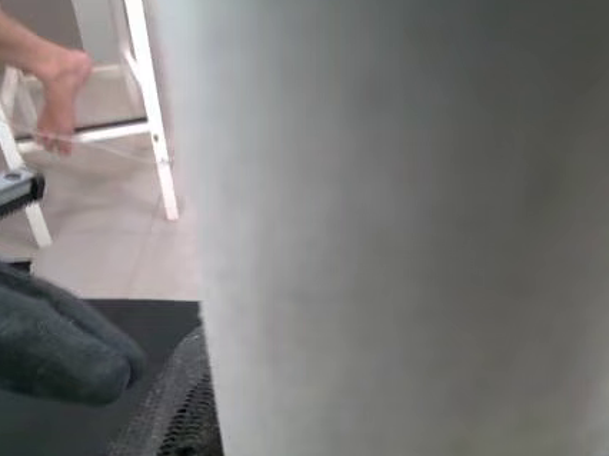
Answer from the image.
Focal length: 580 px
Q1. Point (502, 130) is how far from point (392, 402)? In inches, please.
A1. 1.1 inches.

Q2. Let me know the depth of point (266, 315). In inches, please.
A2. 2.1 inches.

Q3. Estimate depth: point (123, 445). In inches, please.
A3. 2.4 inches.

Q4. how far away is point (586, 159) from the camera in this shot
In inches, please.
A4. 1.6 inches.

